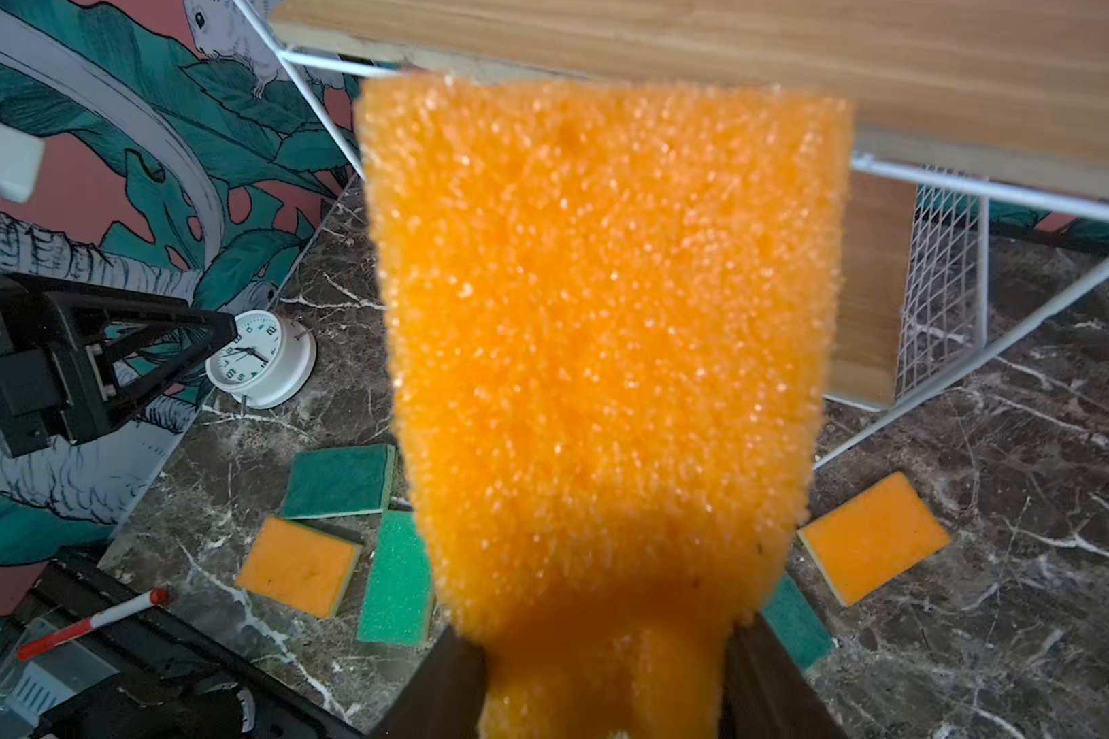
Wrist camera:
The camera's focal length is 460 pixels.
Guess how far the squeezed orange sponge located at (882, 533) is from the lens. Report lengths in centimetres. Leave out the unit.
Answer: 43.5
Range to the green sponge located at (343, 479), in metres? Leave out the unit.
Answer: 0.523
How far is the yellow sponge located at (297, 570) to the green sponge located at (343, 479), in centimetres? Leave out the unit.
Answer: 9.3
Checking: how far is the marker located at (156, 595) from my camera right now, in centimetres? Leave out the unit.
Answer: 50.4
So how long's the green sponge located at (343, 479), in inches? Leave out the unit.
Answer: 5.0
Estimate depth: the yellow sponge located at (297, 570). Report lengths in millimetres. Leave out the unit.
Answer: 488
